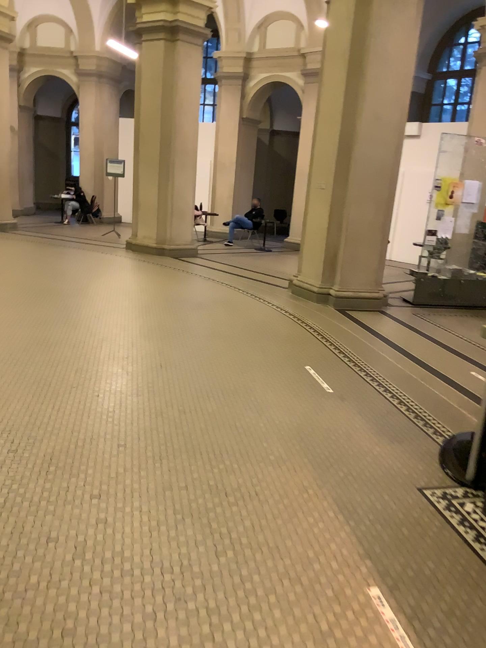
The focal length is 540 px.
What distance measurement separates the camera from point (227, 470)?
2.96m

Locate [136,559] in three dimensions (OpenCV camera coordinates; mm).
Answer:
(-434, 1000, 2225)

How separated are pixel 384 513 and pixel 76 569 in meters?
1.48

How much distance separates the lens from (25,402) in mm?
3578

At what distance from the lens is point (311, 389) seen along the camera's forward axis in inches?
167

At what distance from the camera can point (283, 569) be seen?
7.36 ft

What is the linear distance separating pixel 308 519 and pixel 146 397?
1.62 metres

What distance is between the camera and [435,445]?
353cm

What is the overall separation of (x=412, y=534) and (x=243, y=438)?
3.82 feet

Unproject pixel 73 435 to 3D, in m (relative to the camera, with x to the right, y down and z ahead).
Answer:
(-1.00, 0.70, 3.19)

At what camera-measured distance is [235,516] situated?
257 centimetres

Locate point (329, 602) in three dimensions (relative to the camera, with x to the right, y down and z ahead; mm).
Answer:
(336, 1103, 2084)

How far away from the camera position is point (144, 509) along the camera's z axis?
2562 mm

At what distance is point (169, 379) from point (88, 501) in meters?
1.65

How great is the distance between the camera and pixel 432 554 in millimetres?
2416

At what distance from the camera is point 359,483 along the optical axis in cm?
294

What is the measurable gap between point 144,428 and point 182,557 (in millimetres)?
1195
